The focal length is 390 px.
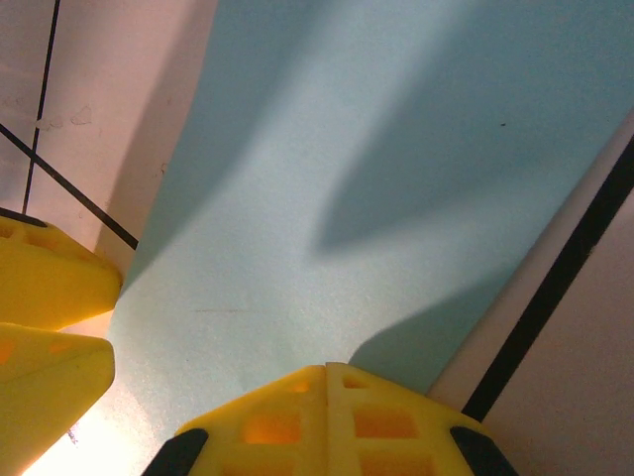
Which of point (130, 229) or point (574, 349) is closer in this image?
point (574, 349)

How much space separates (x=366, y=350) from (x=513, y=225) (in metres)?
0.042

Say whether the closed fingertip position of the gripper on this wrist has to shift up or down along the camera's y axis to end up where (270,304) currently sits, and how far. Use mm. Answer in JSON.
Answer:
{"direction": "up", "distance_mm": 18}

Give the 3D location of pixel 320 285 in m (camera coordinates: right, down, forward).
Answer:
(0.001, 0.010, 0.095)

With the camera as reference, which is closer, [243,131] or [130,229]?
[243,131]

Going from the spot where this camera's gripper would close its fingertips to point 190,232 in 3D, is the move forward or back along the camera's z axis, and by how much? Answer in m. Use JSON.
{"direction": "forward", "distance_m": 0.027}

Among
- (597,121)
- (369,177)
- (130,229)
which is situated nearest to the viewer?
(597,121)

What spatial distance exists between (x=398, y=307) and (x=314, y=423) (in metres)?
0.031

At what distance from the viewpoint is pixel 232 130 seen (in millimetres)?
108

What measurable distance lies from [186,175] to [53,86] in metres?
0.093

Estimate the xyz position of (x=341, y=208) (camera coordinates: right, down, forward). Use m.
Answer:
(0.006, -0.008, 0.091)

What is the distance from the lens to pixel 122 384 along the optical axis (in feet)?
0.480

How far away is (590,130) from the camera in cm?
6.4

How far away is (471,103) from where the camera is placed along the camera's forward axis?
74mm

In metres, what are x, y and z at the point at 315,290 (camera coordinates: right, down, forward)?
(0.000, 0.012, 0.096)

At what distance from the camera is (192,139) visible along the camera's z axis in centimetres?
11.7

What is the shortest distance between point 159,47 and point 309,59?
0.194 ft

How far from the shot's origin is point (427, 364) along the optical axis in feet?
0.269

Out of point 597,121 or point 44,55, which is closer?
point 597,121

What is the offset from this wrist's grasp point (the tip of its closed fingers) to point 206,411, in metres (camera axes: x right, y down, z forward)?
(-0.036, 0.018, 0.028)

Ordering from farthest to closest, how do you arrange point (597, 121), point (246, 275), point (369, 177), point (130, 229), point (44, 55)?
1. point (44, 55)
2. point (130, 229)
3. point (246, 275)
4. point (369, 177)
5. point (597, 121)

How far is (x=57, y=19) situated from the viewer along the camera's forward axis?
0.156 m

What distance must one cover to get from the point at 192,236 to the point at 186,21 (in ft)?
0.211

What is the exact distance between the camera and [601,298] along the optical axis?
65 millimetres

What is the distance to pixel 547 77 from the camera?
0.221 ft

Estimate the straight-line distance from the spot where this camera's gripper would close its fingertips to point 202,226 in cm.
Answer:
5.8

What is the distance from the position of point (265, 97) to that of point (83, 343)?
8.0 centimetres
